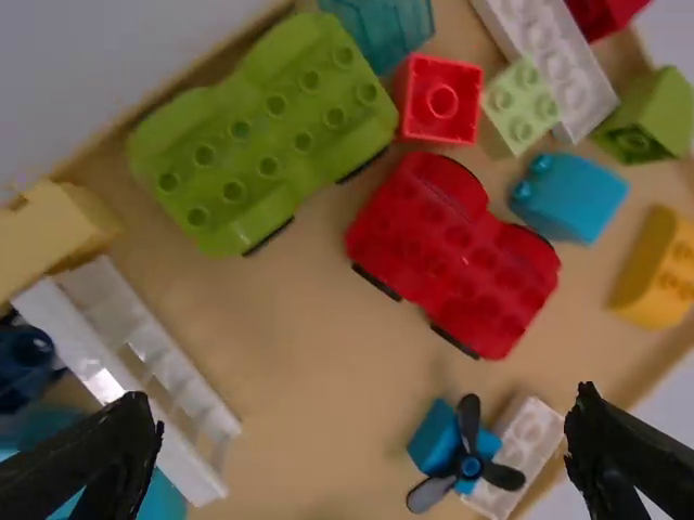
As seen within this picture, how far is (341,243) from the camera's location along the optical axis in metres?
0.19

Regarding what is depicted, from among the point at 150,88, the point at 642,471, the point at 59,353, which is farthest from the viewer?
the point at 150,88

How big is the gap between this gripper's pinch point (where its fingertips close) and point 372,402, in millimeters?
118

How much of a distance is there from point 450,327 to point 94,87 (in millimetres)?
175

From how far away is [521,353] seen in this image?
0.22 m

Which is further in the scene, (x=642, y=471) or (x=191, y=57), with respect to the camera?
(x=191, y=57)

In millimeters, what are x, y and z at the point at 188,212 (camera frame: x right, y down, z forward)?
(-61, -19, 153)

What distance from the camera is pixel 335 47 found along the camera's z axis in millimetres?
153

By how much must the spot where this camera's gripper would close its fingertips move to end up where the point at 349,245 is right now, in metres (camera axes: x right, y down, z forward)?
(-0.003, -0.042, 0.081)

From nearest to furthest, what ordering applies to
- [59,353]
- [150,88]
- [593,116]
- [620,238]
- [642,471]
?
[642,471] < [59,353] < [150,88] < [593,116] < [620,238]

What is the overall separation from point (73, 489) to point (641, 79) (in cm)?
26.0

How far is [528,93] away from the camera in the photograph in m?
0.19

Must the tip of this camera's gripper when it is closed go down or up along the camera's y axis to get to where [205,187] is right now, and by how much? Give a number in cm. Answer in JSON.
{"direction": "up", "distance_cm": 6.2}

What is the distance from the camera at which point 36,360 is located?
15.3cm

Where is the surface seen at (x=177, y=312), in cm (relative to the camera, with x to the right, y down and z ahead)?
(-7.7, 2.1, 18.2)

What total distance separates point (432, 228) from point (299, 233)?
0.06 m

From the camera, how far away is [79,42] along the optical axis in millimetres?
163

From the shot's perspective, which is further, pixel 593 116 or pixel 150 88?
pixel 593 116

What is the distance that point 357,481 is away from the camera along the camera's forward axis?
0.690ft

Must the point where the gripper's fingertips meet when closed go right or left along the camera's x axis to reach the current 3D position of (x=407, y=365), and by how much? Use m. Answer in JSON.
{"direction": "right", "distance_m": 0.025}

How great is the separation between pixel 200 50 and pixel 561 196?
16.8cm

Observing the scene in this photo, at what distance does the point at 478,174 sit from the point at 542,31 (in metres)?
0.07

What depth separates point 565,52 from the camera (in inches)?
7.56

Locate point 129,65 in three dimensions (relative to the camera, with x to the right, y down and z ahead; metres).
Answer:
(-0.091, -0.080, 0.168)

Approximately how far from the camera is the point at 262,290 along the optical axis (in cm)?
18.9

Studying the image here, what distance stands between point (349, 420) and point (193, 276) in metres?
0.10

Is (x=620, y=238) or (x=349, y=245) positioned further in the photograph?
(x=620, y=238)
